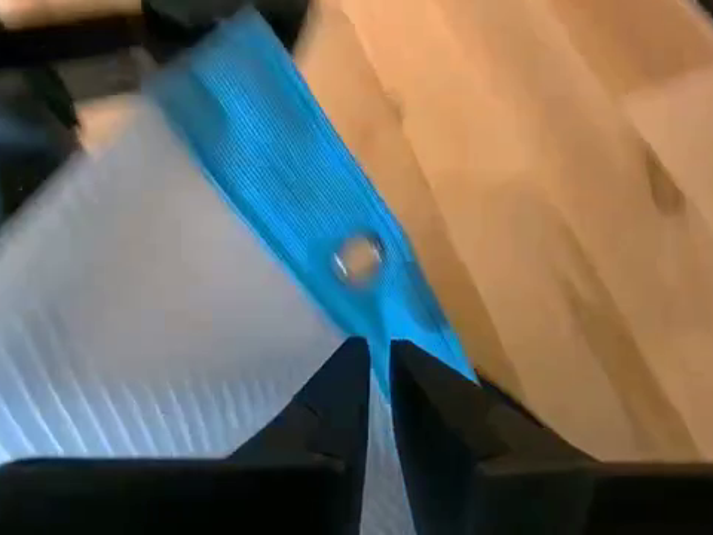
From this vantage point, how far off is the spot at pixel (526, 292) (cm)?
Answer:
About 19.4 cm from the camera.
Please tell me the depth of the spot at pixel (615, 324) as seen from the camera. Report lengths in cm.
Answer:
About 18.4 cm.
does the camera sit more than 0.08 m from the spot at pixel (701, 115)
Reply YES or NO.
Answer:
YES.
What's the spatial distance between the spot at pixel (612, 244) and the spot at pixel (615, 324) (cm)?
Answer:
roughly 3.3 cm
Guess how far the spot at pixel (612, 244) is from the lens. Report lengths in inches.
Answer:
I'd say 7.6 in.
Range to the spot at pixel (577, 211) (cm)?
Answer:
20.2 cm from the camera.
